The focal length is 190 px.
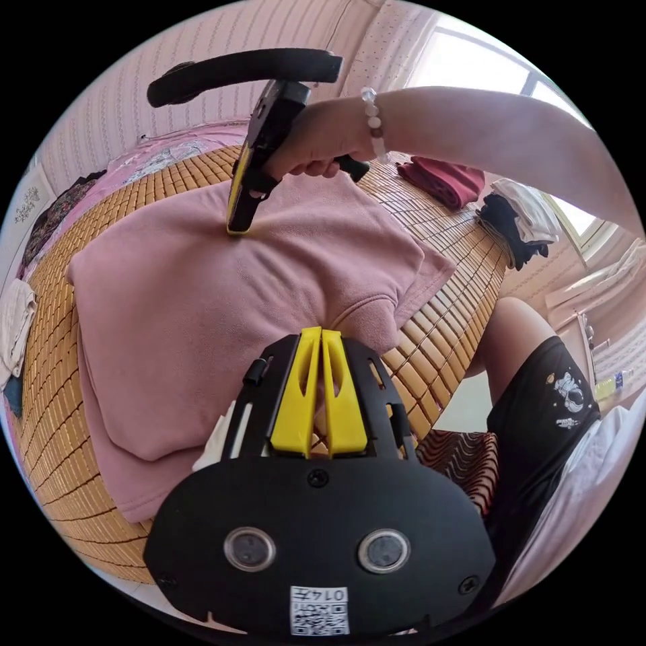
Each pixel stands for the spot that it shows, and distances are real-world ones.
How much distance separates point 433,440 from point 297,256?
400 millimetres

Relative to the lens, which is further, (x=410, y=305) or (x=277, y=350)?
(x=410, y=305)

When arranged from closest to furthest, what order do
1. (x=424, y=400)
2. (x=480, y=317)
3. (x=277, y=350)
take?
(x=277, y=350) < (x=424, y=400) < (x=480, y=317)

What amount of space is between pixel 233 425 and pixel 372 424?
2.14 inches

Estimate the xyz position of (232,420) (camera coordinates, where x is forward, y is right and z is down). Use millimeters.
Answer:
(65, -37, 37)

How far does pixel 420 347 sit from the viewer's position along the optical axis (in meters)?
0.198

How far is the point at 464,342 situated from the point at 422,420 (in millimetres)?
135

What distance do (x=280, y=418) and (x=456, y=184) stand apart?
0.730 m

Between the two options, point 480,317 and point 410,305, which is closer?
point 410,305

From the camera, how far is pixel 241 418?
2.60 inches

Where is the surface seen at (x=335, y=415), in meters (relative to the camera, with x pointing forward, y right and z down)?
(0.070, 0.004, 0.034)

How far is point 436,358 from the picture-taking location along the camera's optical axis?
0.197 metres

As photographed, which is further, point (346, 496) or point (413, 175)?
point (413, 175)

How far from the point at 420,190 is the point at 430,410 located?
0.616 meters

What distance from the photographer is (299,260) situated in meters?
0.188

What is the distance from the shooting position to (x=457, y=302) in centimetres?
25.4

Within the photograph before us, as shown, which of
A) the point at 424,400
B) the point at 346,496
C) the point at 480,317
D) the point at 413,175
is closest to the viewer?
the point at 346,496

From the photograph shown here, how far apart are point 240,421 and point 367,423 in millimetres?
50

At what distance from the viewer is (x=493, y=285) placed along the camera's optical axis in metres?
0.326

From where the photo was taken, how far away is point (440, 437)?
0.959 feet

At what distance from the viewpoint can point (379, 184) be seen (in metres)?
0.394

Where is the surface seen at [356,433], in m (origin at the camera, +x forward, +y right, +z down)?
(0.064, 0.011, 0.039)

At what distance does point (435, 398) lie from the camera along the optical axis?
0.589 ft
